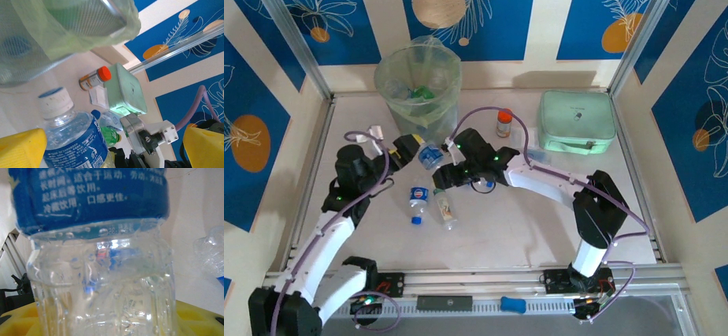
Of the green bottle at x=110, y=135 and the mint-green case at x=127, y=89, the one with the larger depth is the mint-green case.
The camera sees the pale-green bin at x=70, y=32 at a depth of 16.0 centimetres.
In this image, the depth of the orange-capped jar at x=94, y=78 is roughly 46.3 centimetres.
